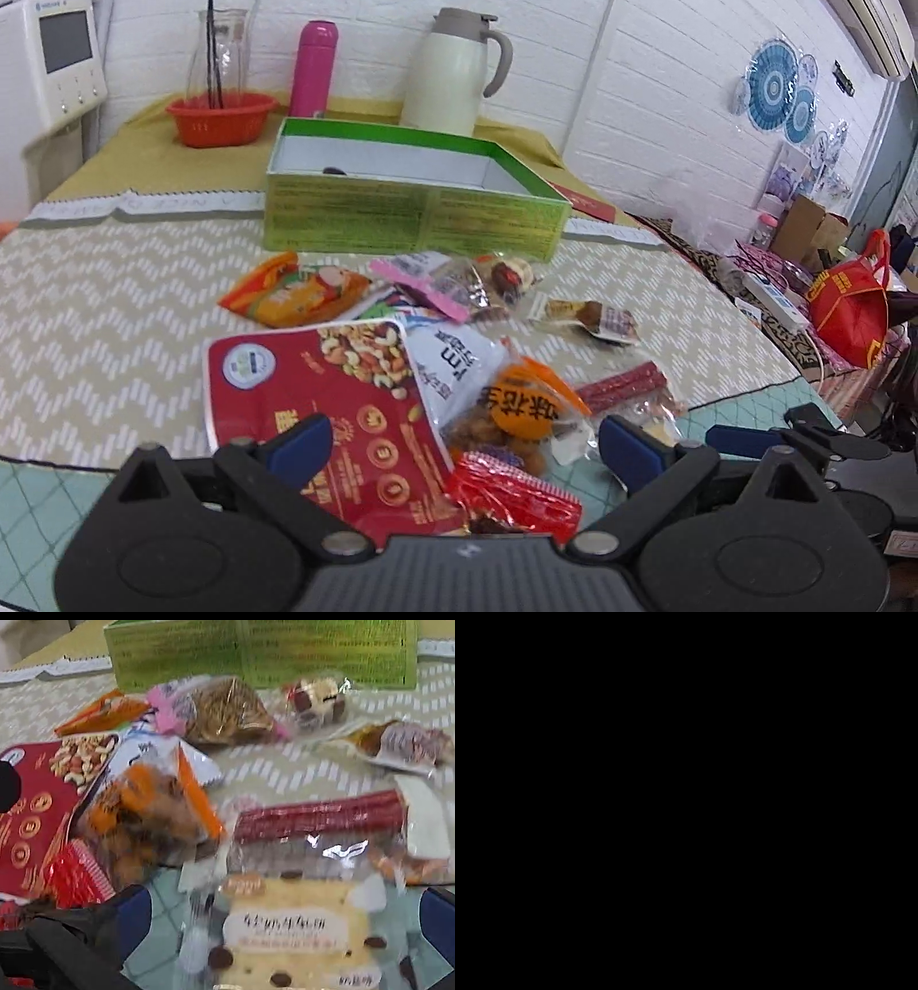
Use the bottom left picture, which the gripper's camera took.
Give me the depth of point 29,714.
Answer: 17.5 in
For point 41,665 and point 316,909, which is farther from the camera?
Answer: point 41,665
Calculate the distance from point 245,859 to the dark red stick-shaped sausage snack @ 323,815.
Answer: 1.6 in
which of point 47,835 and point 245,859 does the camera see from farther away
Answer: point 47,835
